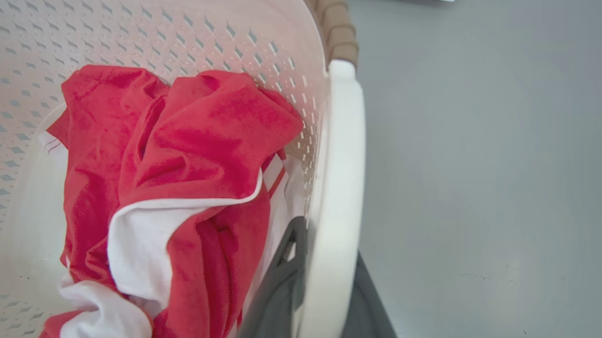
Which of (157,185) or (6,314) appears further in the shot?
(6,314)

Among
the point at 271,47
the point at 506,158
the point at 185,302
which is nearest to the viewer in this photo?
the point at 185,302

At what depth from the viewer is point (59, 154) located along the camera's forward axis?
22.3cm

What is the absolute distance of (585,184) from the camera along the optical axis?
0.635ft

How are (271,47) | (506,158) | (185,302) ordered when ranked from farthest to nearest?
(506,158) > (271,47) > (185,302)

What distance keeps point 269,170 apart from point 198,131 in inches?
1.90

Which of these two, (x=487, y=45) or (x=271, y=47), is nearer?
(x=271, y=47)

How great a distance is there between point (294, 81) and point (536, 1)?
0.25 metres

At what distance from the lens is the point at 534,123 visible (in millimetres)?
215

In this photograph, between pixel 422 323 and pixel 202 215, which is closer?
pixel 202 215

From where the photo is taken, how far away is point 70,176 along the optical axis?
7.28 inches

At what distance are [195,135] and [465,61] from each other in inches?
8.87

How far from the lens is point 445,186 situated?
20.9 centimetres

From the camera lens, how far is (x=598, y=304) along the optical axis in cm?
16.7

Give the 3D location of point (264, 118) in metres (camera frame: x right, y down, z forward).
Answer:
(-0.019, -0.027, 0.156)

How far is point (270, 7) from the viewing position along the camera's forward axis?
0.14 m

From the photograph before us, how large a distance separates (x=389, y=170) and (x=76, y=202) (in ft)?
0.70

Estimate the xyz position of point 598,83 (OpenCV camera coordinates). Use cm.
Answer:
(24.0, -7.0, 21.7)

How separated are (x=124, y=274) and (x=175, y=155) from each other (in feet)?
0.21

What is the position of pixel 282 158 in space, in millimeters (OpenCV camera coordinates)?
(-12, -7, 186)

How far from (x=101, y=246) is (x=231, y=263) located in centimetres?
8.6

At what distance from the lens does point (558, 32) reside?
236mm

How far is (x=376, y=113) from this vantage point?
236 mm
